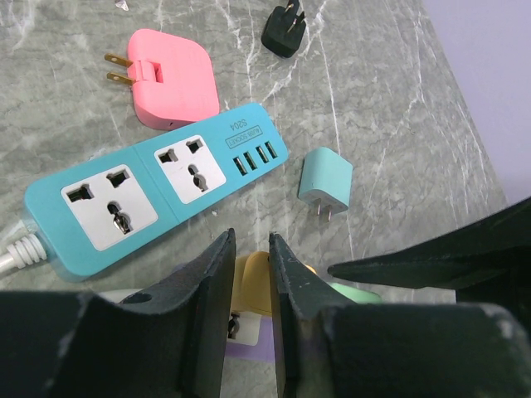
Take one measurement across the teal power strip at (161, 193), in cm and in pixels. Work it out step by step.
Real size ≈ 4.7 cm
Edge pixels: (134, 145), (178, 223)
Apparent size = sqrt((178 - 134)^2 + (223 - 145)^2) = 90 px
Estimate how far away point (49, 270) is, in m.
0.160
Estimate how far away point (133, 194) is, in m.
0.163
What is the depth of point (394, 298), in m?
0.077
